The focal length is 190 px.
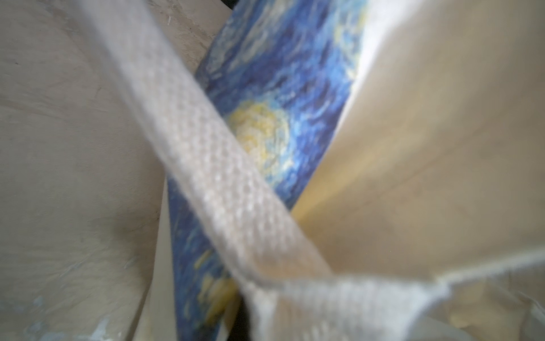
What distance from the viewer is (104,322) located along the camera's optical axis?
120 mm

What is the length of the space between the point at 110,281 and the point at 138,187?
0.06 m

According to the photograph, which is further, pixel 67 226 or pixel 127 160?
pixel 127 160

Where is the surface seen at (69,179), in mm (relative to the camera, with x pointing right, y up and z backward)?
(-129, -7, -124)

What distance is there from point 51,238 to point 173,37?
0.19 metres

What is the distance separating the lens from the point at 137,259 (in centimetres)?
13.8

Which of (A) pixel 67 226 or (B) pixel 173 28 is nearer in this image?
(A) pixel 67 226

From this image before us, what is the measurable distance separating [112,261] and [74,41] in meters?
0.15

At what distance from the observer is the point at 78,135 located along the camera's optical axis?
132 mm

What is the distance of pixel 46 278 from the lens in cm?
10.9

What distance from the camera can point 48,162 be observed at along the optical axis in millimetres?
120

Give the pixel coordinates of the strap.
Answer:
(206, 165)

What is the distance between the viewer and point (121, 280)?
12.9 centimetres

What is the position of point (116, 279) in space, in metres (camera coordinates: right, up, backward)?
(-0.101, -0.070, -0.128)

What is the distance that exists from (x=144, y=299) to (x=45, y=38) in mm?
186

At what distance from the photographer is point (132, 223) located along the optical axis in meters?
0.14

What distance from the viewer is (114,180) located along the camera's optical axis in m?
0.14

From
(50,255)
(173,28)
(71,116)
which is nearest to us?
(50,255)
